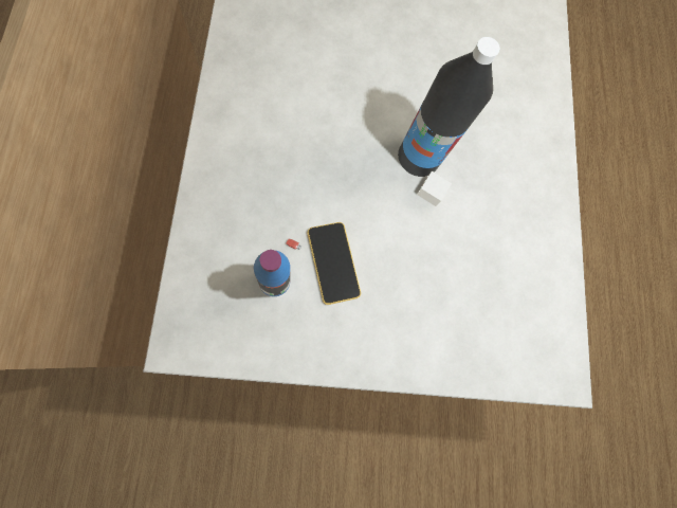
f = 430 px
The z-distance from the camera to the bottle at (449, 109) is six hundred thirty-five millimetres.
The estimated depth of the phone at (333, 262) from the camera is seven hundred seventy-nine millimetres.
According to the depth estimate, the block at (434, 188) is eight hundred twelve millimetres from the camera.
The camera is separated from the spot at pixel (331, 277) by seven hundred seventy-one millimetres.
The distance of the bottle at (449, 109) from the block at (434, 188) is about two hundred millimetres.
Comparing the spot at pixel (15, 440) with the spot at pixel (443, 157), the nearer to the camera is the spot at pixel (443, 157).
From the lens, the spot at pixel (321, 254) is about seven hundred eighty millimetres away.
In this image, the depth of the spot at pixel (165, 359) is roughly seven hundred fifteen millimetres.
